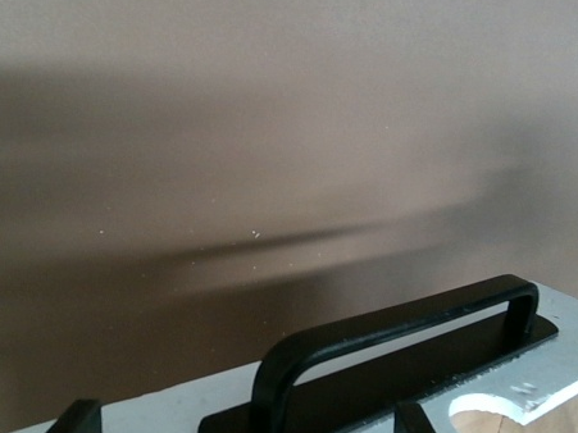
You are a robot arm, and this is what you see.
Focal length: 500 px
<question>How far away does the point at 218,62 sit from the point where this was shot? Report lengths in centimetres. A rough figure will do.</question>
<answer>~28 centimetres</answer>
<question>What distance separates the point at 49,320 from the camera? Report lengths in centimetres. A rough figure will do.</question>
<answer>~27 centimetres</answer>
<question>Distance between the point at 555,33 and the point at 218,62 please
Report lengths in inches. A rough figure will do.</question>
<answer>~14 inches</answer>
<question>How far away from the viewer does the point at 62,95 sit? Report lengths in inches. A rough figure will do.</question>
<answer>~9 inches</answer>
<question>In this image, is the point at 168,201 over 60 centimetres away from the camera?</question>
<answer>no</answer>
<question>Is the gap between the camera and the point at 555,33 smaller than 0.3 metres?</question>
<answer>no</answer>
